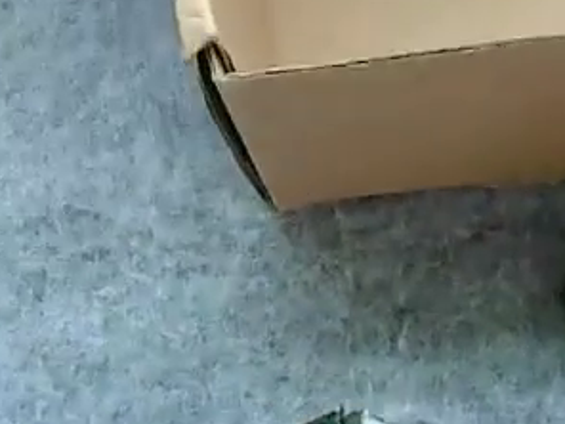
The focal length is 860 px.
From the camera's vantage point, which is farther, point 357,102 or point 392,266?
point 392,266

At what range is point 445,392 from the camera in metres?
0.178

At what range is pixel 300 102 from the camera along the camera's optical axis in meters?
0.153

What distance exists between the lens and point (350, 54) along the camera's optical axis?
0.692 ft

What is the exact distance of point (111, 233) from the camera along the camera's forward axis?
0.206 m

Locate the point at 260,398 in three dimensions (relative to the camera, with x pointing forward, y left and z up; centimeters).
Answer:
(18.4, 0.5, -4.0)

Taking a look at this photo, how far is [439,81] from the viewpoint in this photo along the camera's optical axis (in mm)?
148

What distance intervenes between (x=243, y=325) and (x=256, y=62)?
56 millimetres

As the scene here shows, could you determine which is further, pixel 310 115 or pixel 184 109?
pixel 184 109

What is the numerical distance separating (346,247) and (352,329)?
1.9 cm

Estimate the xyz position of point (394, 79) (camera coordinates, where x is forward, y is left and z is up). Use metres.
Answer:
(0.147, -0.019, 0.022)

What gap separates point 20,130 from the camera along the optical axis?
221 mm

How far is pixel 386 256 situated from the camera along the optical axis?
191 millimetres

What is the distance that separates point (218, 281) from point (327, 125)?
0.053m

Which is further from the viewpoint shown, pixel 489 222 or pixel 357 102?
pixel 489 222

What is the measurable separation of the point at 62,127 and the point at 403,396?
10.5cm

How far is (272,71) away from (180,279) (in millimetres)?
69

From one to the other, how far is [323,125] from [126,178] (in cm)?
6.7

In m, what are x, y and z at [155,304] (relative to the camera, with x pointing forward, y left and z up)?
(0.197, 0.028, -0.021)

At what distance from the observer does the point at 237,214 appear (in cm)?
20.2

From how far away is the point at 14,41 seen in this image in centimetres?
23.1
